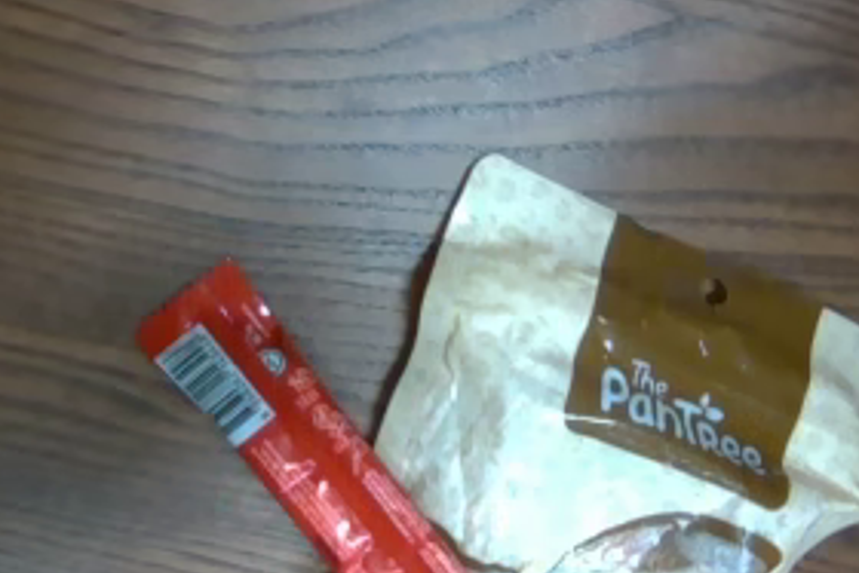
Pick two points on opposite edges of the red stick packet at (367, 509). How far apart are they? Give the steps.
Actual span ≈ 2.7 cm
Opposite edges: (320, 547), (397, 486)
Apparent span = √((397 - 320)² + (547 - 486)²) = 98 px
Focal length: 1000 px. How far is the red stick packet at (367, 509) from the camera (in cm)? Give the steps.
Distance from the camera = focal length × actual span / apparent span = 1000 × 2.7 / 98 = 27.6 cm
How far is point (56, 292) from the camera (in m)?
0.27
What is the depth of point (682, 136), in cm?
27.7
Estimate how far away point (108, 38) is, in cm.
25.5
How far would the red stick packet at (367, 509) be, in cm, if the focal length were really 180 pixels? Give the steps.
Distance from the camera = focal length × actual span / apparent span = 180 × 2.7 / 98 = 5.0 cm
